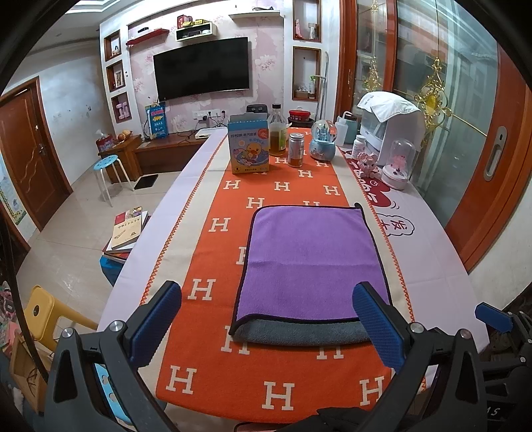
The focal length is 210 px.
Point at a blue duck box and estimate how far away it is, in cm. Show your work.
Location: (248, 148)
Endpoints: (228, 143), (269, 142)
Apparent size = √((269 − 228)² + (143 − 142)²) = 41 px
True size ≈ 12.4 cm
Distance = focal length × true size ÷ apparent size = 210 × 12.4 ÷ 41 = 63.5 cm
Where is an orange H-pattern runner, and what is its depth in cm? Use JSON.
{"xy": [206, 289], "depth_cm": 36.0}
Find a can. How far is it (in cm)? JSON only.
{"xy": [296, 149], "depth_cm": 64.7}
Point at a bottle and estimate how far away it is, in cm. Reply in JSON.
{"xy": [278, 134], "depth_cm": 69.6}
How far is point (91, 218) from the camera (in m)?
1.671
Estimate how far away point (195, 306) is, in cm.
33.4
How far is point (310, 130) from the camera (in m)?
1.004
